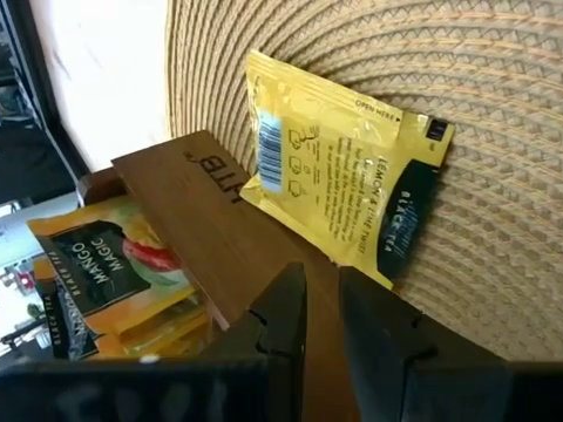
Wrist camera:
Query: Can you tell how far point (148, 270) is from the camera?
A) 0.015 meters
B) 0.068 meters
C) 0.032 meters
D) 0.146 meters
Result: D
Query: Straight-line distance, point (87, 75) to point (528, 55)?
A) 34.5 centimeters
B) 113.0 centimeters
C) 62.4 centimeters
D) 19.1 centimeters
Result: A
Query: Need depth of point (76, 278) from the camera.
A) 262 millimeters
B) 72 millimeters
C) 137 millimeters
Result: C
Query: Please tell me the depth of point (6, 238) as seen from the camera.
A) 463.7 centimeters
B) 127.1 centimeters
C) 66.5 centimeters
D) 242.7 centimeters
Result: A
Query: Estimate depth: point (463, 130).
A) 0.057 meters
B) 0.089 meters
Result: B
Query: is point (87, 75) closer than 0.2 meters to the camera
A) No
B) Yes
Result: A
